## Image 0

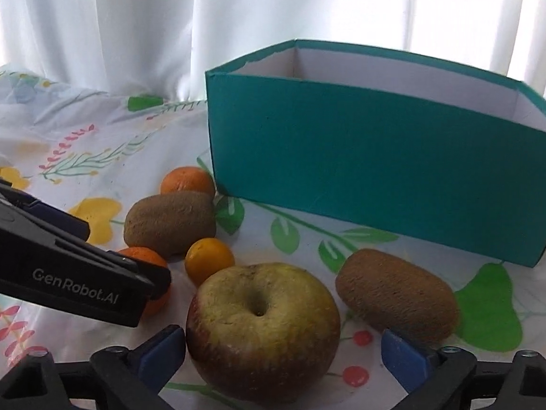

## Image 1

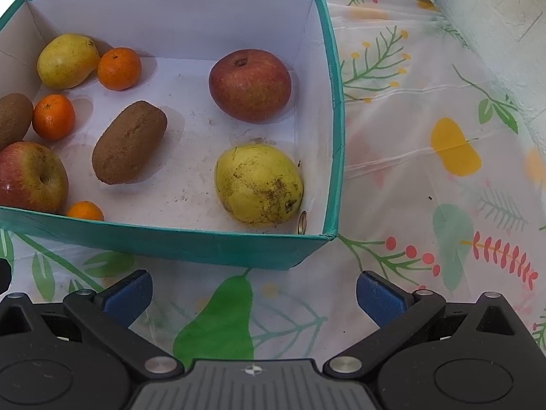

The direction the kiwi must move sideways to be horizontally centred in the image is right.
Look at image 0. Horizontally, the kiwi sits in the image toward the right.
